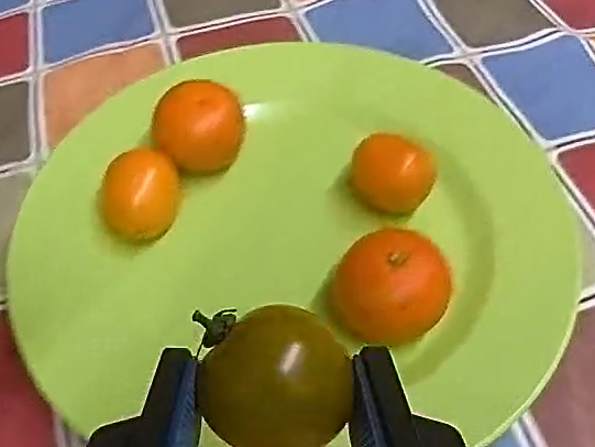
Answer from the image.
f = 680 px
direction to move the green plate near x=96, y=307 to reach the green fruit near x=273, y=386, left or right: right
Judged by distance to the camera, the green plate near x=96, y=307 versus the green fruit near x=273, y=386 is farther.
